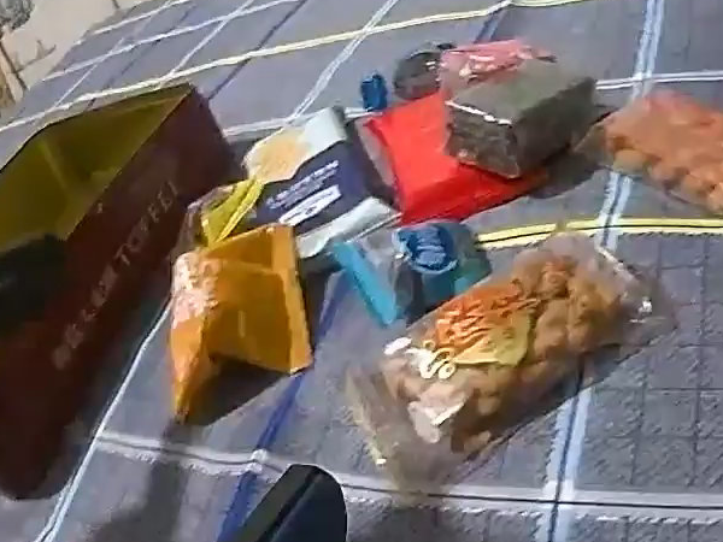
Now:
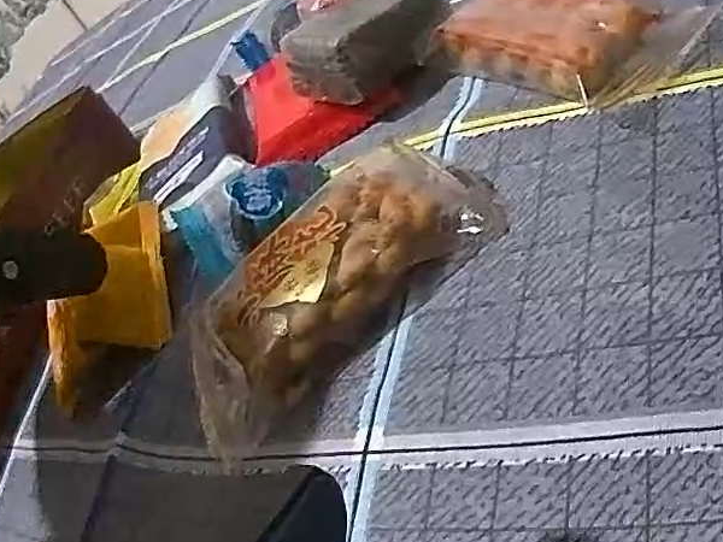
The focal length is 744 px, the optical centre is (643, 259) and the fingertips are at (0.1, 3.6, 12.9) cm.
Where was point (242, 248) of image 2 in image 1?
[412, 298]
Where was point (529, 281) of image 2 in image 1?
[703, 374]
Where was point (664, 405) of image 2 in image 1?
out of view
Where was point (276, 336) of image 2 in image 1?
[469, 391]
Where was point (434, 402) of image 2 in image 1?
[623, 466]
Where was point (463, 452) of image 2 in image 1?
[654, 509]
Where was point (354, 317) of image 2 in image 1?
[541, 383]
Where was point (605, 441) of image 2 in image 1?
out of view
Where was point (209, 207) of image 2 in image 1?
[373, 251]
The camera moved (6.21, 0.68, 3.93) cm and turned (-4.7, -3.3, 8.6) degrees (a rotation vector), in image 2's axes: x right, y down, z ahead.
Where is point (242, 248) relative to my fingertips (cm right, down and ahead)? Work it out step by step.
Same point in image 1: (412, 298)
Lens distortion: too large to triangulate
Estimated depth ~ 21.4 cm
Right of the camera ~ -12.9 cm
Down from the camera ~ -0.4 cm
From the fingertips = (right, down, depth) - fingertips = (-12.9, -0.4, 21.4) - (0.1, 3.6, 12.9) = (-13.0, -4.0, 8.5) cm
Between the fingers? no
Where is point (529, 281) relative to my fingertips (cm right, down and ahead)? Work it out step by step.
Same point in image 1: (703, 374)
Lens distortion: small
Corrected for the turn = (703, 374) rotated by (4.7, 3.3, -8.6) degrees = (758, 300)
Shift in x = 758 - 529 = 229 px
Pixels from centre = 758 - 643 = 115 px
Depth = (focal length * move right - pixels from centre * move ahead) / shift = (744 * 6.21 - 115 * 3.93) / 229 = (4620.24 - 451.95) / 229 = 4168.29 / 229 = 18.2 cm
Right of the camera = (x - centre x) * depth / focal length = (529 - 643) * 18.2 / 744 = -2.8 cm
Down from the camera = (y - centre y) * depth / focal length = (281 - 259) * 18.2 / 744 = 0.5 cm
From the fingertips = (right, down, depth) - fingertips = (-2.8, 0.5, 18.2) - (0.1, 3.6, 12.9) = (-2.9, -3.1, 5.3) cm
Between the fingers? no
